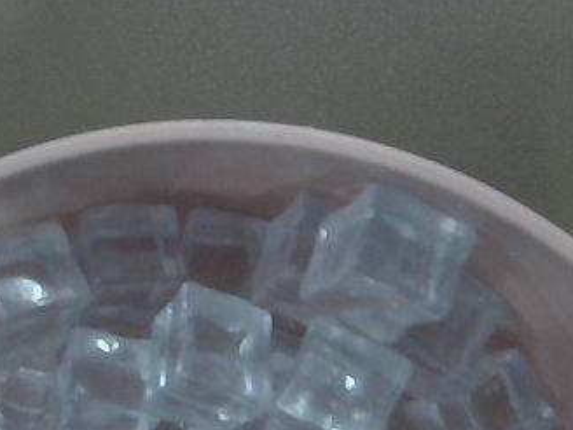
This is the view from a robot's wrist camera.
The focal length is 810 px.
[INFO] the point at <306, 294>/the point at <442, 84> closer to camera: point at <306, 294>
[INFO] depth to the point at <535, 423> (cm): 18
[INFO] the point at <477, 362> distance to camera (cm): 17
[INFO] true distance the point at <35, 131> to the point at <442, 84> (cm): 12
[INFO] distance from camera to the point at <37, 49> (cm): 23
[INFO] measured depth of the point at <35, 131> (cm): 23
